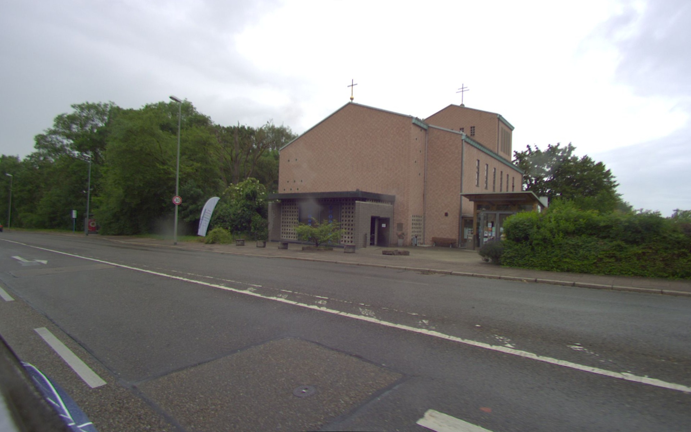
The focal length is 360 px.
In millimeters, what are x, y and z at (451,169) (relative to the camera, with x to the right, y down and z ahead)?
(8740, -3492, 28184)

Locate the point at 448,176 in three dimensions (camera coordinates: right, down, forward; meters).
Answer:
(8.56, -2.96, 28.29)

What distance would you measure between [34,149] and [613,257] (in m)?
78.2

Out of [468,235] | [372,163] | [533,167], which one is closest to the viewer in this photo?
[468,235]

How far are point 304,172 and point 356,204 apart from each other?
447 inches

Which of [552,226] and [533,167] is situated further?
[533,167]

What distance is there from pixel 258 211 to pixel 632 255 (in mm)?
28877

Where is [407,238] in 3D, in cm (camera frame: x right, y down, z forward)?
(515, 175, 2759)

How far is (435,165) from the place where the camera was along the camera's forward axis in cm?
2904

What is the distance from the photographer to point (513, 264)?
13278 millimetres

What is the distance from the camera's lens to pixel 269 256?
18056 mm

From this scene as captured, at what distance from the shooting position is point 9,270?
11.1 metres

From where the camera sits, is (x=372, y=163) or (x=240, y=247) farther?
(x=372, y=163)

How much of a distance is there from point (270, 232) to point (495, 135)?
32156 millimetres

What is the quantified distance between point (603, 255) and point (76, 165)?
6379 centimetres

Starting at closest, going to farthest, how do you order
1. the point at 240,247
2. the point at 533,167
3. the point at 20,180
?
the point at 240,247, the point at 533,167, the point at 20,180

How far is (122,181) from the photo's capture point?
33.2 m

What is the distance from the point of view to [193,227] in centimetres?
3473

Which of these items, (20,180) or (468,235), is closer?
(468,235)

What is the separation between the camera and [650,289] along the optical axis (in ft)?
28.8

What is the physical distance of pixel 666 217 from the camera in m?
10.6

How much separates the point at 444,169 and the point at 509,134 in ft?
94.8

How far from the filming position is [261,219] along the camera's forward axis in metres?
31.2
